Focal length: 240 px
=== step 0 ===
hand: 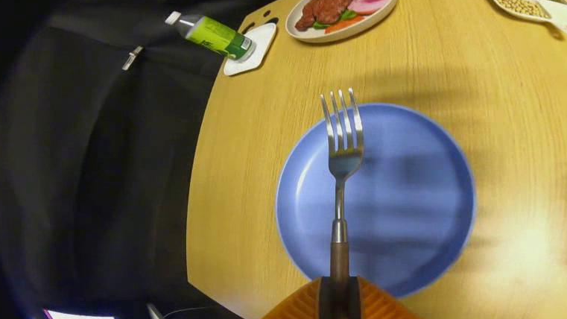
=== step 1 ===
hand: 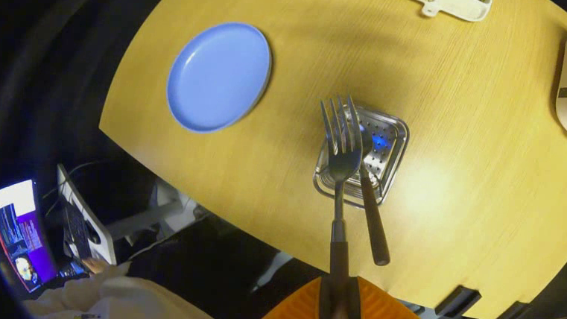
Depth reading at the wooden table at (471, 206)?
Estimated at 248 mm.
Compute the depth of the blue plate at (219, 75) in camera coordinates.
That's 367 mm.
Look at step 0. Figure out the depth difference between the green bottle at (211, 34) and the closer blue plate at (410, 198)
Close to 196 mm.
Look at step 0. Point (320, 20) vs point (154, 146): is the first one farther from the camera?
No.
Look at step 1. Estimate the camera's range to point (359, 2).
288 mm or so.
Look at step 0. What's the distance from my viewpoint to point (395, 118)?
Approximately 211 mm.
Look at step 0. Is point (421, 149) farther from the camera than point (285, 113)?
No.
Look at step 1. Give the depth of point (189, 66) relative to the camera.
384 mm or so.
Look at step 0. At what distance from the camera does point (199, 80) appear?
About 856 mm.
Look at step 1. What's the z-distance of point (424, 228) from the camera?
It's 274 mm away.
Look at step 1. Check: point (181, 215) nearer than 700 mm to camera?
No.
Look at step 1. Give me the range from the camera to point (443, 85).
Approximately 255 mm.
